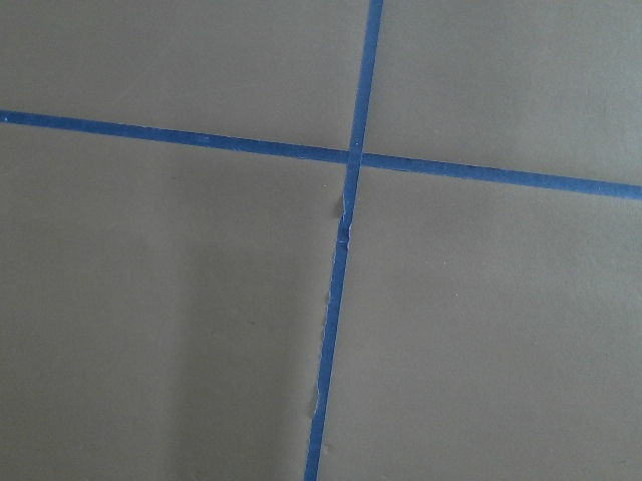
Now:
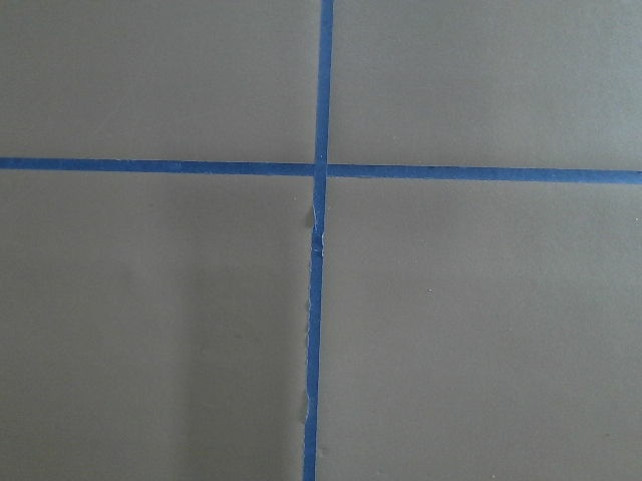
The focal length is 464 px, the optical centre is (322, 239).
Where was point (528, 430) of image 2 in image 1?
[542, 448]
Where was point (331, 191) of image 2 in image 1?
[363, 182]
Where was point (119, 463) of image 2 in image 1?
[118, 440]
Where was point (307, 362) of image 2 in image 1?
[321, 356]
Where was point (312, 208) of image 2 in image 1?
[342, 198]
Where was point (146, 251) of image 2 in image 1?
[165, 225]
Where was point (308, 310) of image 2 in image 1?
[327, 302]
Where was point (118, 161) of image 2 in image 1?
[144, 129]
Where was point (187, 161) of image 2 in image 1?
[215, 136]
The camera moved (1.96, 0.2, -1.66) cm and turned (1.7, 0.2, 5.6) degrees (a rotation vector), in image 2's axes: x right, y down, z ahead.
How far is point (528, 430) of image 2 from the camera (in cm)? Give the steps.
Match in image 1: (542, 448)
Lens distortion: small
Corrected for the turn = (542, 448) rotated by (-1.7, -0.2, -5.6) degrees = (563, 442)
Shift in x = 563 - 528 = 35 px
Pixels from centre = 563 - 322 = 241 px
Depth = (focal length × move right - pixels from centre × move ahead) / shift = (464 × 1.96 - 241 × (-1.66)) / 35 = (909.44 - (-400.06)) / 35 = 1309.5 / 35 = 37.4 cm
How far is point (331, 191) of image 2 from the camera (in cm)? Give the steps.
Match in image 1: (363, 182)
Lens distortion: small
Corrected for the turn = (363, 182) rotated by (-1.7, -0.2, -5.6) degrees = (356, 192)
Shift in x = 356 - 331 = 25 px
Pixels from centre = 356 - 322 = 34 px
Depth = (focal length × move right - pixels from centre × move ahead) / shift = (464 × 1.96 - 34 × (-1.66)) / 25 = (909.44 - (-56.44)) / 25 = 965.88 / 25 = 38.6 cm
